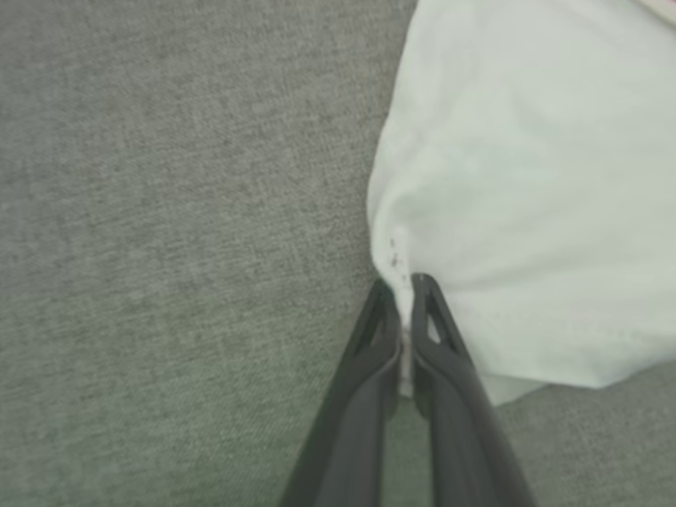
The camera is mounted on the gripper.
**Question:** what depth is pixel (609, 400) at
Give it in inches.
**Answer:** 3.6 inches.

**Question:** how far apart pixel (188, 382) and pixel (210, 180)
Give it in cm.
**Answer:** Looks like 4.6 centimeters.

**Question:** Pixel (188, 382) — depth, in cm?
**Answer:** It's roughly 10.1 centimeters from the lens.

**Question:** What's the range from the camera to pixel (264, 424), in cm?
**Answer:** The depth is 9.9 centimeters.

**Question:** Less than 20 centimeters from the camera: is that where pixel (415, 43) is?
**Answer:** Yes.

